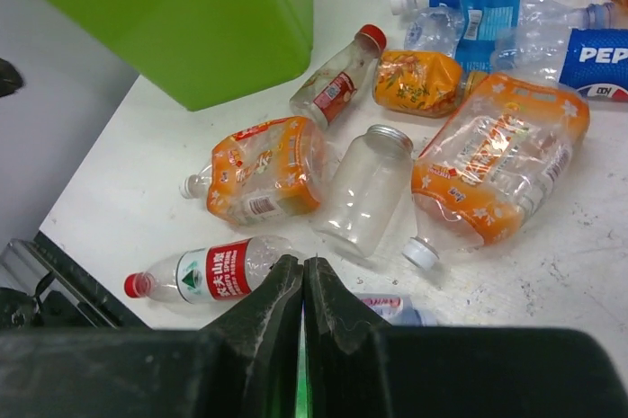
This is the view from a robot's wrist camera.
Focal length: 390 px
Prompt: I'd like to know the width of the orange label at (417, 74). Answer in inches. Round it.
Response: roughly 3 in

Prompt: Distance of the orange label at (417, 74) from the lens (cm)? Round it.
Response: Close to 42 cm.

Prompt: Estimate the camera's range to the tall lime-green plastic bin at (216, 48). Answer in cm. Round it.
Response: Its depth is about 51 cm.

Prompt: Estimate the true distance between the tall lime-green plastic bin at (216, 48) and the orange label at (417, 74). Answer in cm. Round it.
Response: I get 26 cm.

